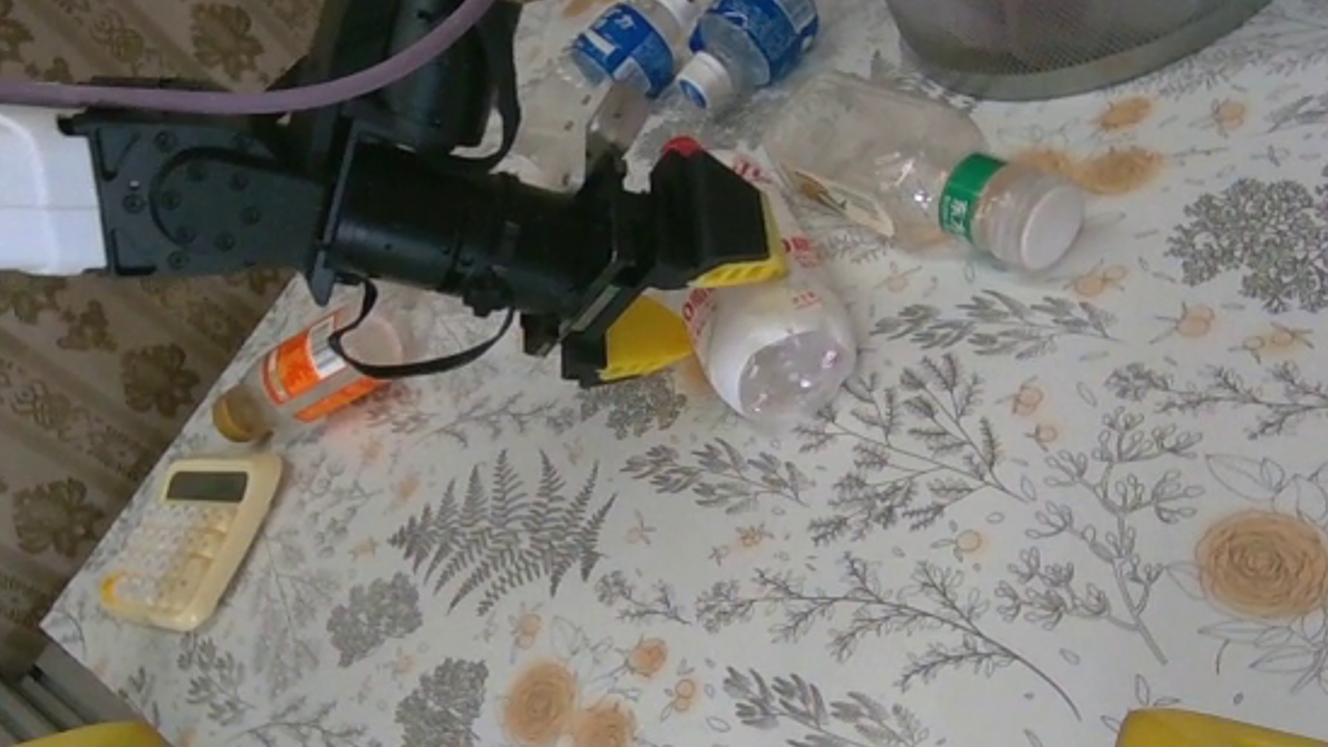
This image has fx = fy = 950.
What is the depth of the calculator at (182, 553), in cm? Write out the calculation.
Physical size ≈ 12.3 cm
Opposite edges: (142, 622), (238, 457)
Size in pixels = √((238 - 142)² + (622 - 457)²) = 191 px
Distance = focal length · physical size / size in pixels = 950 · 12.3 / 191 = 61.2 cm
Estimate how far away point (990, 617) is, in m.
0.346
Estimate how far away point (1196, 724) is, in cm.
8.4
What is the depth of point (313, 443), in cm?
66.5
